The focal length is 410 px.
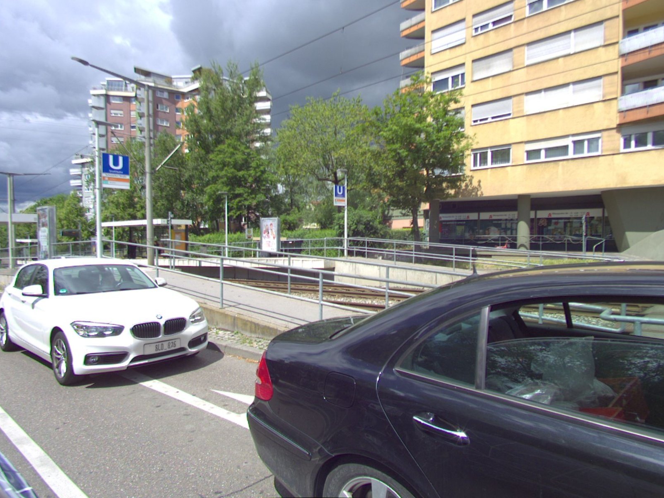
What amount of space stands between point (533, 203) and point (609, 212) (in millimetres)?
5045

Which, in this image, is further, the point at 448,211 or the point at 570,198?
the point at 448,211

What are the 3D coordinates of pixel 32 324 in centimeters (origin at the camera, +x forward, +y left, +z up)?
(519, 385, -95)

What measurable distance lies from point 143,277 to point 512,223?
2764 centimetres

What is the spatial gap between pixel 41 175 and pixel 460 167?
41.6 meters

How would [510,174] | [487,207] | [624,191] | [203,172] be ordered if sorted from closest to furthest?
1. [624,191]
2. [510,174]
3. [487,207]
4. [203,172]

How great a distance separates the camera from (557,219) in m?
27.5

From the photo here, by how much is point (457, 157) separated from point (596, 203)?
9.41 m

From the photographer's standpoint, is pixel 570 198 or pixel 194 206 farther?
pixel 194 206

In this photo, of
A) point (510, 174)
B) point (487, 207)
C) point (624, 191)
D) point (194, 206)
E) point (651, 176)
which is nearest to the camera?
point (651, 176)

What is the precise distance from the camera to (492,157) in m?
26.5

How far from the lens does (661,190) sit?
70.6 feet

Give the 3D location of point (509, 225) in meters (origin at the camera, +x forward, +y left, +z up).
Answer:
(29.32, -12.34, 1.61)

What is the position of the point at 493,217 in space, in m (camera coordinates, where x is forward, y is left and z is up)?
(29.51, -11.32, 2.17)

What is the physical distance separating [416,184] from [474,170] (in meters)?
3.72

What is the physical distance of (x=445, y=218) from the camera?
31.7 metres

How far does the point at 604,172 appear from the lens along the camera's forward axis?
22.0 m

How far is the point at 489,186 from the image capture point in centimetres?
2611

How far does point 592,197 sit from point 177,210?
4831cm

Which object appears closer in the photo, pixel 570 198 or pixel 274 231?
pixel 274 231

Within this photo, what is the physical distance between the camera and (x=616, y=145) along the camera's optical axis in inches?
855

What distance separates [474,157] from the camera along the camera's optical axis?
27.7 m

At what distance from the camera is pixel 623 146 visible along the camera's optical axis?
21.7 meters
